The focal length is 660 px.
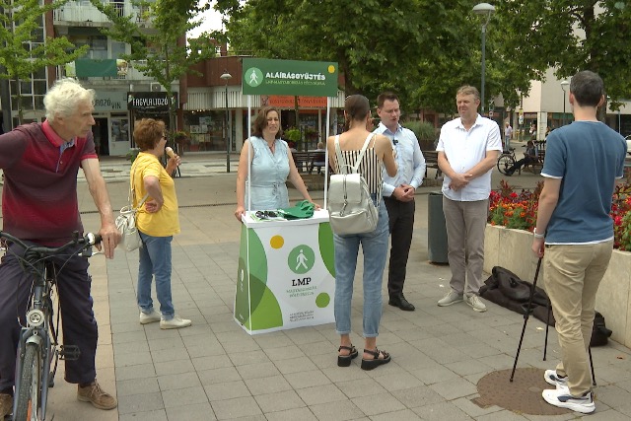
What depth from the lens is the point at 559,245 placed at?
378 cm

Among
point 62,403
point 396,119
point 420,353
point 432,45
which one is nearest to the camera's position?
point 62,403

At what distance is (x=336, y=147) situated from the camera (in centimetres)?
455

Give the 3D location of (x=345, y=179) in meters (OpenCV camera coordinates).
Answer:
(0.20, -0.20, 4.35)

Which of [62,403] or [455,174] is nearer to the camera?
[62,403]

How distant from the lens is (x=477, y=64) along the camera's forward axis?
20.6m

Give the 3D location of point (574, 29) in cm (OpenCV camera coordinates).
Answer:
(807, -566, 2050)

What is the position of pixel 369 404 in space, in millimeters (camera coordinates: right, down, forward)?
(326, 1177, 3984)

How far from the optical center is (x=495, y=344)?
503 cm

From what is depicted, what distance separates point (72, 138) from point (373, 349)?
241 centimetres

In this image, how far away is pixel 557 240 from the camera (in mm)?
3791

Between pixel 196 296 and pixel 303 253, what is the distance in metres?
1.71

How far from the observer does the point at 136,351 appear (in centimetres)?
499

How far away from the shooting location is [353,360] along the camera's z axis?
4.72 meters

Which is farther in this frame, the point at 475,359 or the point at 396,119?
the point at 396,119

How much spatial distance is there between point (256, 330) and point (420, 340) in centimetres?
130

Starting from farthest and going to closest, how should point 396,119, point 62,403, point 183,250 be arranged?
point 183,250
point 396,119
point 62,403

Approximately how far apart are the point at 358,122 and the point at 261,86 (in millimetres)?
1314

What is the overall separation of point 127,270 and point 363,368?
413 centimetres

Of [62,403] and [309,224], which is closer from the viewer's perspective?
[62,403]

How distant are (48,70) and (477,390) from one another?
1400 inches

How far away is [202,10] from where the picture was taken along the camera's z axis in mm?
16484

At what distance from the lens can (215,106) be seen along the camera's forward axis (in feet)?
129
